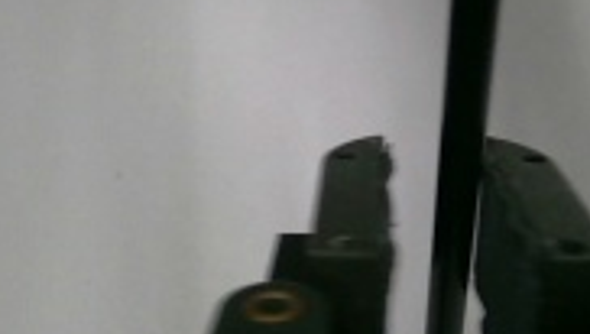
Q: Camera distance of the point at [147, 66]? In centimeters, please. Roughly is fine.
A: 17
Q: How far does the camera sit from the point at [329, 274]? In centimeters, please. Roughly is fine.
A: 8
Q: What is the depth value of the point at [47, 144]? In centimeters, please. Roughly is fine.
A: 16
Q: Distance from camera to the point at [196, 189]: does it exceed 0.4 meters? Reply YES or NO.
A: NO
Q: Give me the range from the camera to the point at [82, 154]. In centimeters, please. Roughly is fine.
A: 16
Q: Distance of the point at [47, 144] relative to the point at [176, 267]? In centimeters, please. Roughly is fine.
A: 4
